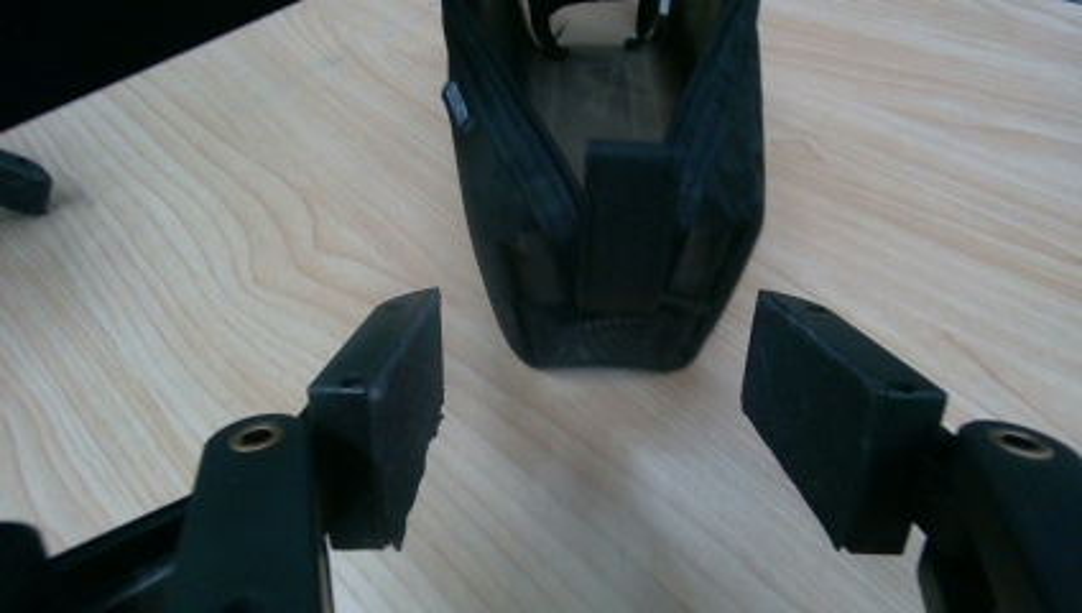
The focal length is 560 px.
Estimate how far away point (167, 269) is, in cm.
21.1
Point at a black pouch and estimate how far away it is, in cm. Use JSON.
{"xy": [652, 226], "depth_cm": 11.5}
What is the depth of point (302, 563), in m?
0.048
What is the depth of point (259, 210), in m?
0.229
